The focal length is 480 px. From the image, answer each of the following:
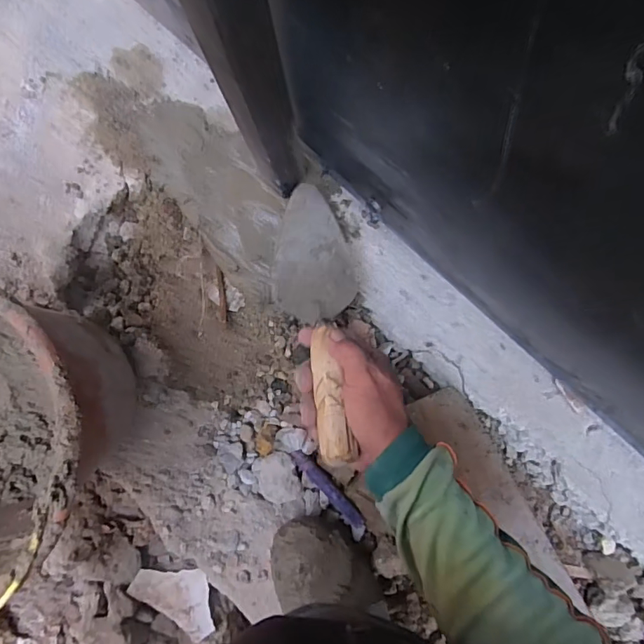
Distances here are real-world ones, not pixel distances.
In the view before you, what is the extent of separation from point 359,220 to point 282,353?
0.186 metres

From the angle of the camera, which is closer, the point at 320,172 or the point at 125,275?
the point at 320,172

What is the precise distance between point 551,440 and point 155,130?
1.948 feet

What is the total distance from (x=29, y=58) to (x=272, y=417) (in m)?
0.542

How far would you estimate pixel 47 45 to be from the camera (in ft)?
1.967

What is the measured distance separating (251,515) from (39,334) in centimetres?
32.7

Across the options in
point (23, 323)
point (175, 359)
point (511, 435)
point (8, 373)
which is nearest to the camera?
point (23, 323)

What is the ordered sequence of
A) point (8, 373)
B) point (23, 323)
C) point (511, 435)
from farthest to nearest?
point (511, 435)
point (8, 373)
point (23, 323)

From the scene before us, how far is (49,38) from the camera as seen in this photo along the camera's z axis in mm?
601

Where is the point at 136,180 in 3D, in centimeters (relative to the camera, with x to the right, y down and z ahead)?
(-23.1, -17.6, 59.1)

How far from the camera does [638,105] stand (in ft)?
1.505

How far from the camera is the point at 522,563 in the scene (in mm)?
348

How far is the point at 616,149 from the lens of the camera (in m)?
0.498

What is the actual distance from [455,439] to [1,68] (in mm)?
724

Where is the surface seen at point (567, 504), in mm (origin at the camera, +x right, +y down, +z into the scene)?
(282, 209, 545)

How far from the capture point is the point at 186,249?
2.020 ft

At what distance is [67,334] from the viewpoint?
1.506 ft

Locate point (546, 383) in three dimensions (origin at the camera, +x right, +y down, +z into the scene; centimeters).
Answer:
(25.6, 7.0, 54.4)

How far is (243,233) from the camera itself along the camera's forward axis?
1.872 ft

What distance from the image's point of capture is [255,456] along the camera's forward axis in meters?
0.576

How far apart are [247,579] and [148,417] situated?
0.743 feet

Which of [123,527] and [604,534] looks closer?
[604,534]

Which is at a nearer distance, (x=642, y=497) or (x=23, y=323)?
(x=23, y=323)
